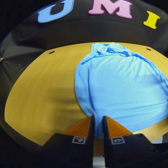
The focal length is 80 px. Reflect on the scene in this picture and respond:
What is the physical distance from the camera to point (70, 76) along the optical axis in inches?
9.86

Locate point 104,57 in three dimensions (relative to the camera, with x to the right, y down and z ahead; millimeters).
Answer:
(87, -138, 313)

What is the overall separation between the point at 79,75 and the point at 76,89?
67mm

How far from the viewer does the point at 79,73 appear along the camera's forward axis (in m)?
0.252

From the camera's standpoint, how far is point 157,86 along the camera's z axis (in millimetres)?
154

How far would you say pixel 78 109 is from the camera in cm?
16.0

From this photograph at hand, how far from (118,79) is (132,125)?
150mm

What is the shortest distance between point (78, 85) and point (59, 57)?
0.294 metres

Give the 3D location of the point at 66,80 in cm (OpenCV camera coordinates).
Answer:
(-5.7, -1.1, 23.7)

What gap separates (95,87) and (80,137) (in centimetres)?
14.8

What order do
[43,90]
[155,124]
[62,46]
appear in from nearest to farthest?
[155,124] < [43,90] < [62,46]

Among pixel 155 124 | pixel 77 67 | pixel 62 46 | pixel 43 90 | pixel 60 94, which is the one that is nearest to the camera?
pixel 155 124

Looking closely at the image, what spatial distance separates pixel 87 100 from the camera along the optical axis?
0.174 metres

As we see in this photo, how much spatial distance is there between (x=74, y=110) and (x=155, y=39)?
97.2cm

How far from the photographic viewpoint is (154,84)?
16.3 centimetres

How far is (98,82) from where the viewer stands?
0.210 m

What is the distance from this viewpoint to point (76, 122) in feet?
0.452

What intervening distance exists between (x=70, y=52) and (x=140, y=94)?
436mm

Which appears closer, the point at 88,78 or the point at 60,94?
the point at 60,94

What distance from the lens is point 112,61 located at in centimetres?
28.1

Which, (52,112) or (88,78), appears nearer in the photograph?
(52,112)

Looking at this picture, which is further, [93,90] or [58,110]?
[93,90]

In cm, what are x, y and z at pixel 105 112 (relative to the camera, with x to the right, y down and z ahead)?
(4.2, 6.8, 14.5)
